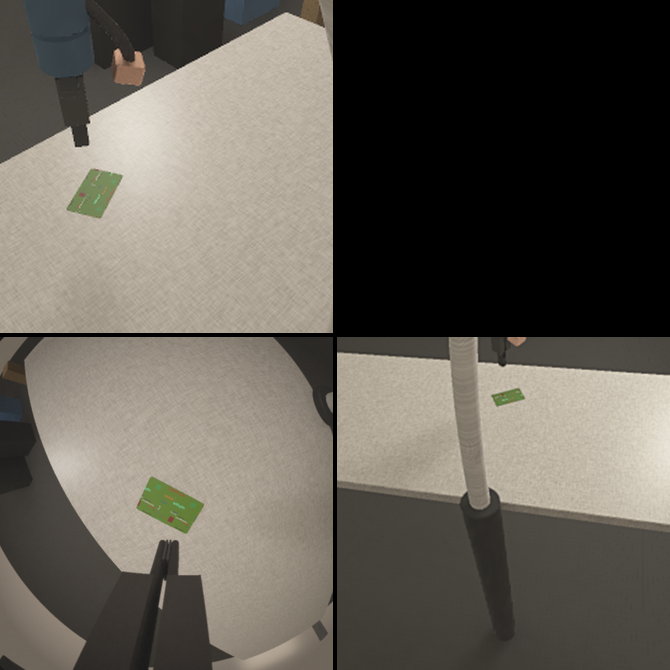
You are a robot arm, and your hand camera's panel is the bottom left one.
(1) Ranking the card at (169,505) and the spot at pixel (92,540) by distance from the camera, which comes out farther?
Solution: the spot at pixel (92,540)
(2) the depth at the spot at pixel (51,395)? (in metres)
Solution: roughly 0.181 metres
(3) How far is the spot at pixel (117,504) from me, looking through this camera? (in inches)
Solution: roughly 8.7 inches
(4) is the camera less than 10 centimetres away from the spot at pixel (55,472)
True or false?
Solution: false
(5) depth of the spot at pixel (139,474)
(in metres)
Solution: roughly 0.205 metres
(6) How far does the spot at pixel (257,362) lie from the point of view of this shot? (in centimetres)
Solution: roughly 13.0 centimetres
